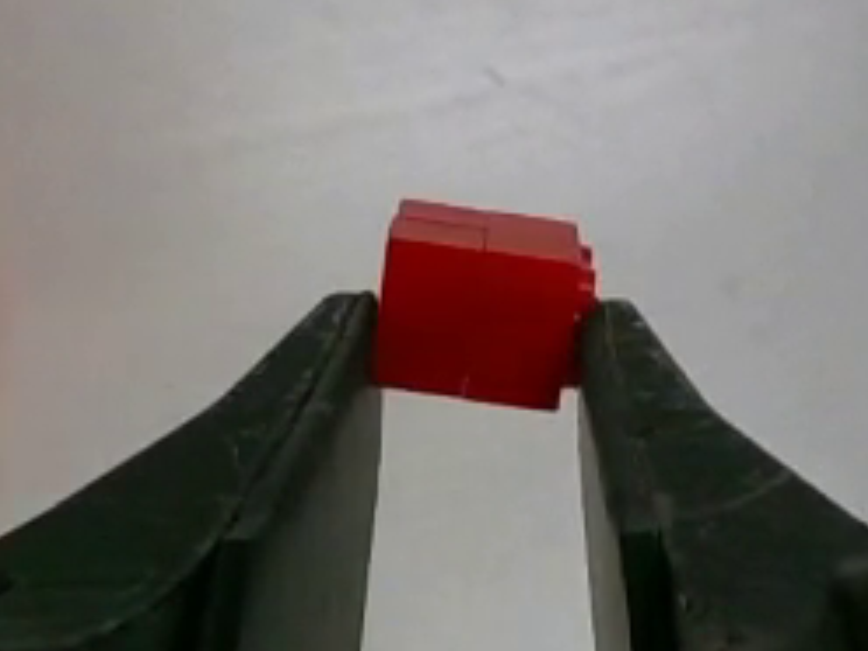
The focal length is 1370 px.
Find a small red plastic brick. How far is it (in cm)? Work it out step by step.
Pixel: (484, 295)
Edge pixels: (383, 292), (577, 318)
Apparent span = √((577 - 383)² + (318 - 292)²) = 196 px
Real span ≈ 2.0 cm
Distance = focal length · real span / apparent span = 1370 · 2.0 / 196 = 14.0 cm
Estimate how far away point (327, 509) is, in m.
0.107
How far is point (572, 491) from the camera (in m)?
0.342
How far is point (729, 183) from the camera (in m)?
0.365
